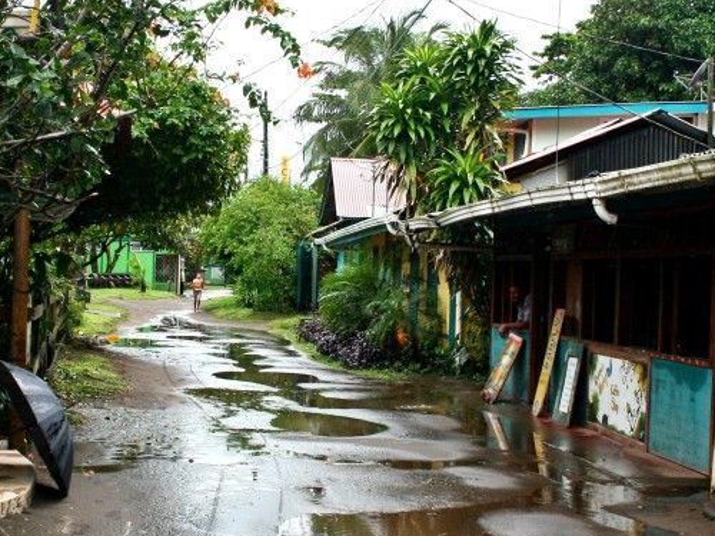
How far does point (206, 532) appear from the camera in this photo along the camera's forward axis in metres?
6.75

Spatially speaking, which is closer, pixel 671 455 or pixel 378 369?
pixel 671 455

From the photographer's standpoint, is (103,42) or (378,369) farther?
(378,369)

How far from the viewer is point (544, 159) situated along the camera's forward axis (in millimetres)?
20120

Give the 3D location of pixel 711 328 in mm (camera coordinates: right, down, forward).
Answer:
(3291, 571, 9620)

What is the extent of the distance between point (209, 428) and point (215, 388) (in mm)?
3775

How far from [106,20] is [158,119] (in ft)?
19.9

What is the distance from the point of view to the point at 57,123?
5690 mm

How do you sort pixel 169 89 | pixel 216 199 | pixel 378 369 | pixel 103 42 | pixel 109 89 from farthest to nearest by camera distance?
1. pixel 378 369
2. pixel 216 199
3. pixel 169 89
4. pixel 109 89
5. pixel 103 42

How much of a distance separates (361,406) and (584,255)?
3613mm

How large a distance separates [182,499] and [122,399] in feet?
18.8

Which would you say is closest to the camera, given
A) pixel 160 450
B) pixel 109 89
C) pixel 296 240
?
pixel 109 89

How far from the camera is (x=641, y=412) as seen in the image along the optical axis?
11159 millimetres

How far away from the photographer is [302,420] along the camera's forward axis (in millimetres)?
12077

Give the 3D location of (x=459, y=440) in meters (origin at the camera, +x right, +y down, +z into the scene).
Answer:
(1.14, 1.96, 11.22)

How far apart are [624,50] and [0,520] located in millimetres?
27566

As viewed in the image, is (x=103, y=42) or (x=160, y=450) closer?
(x=103, y=42)

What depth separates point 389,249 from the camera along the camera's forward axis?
22.5 metres

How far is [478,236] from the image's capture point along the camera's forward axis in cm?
1704

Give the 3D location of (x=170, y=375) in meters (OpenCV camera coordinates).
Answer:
(-3.18, 1.83, 16.32)

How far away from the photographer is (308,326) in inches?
998

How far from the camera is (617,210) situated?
1074 cm

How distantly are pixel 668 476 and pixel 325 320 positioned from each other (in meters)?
14.2
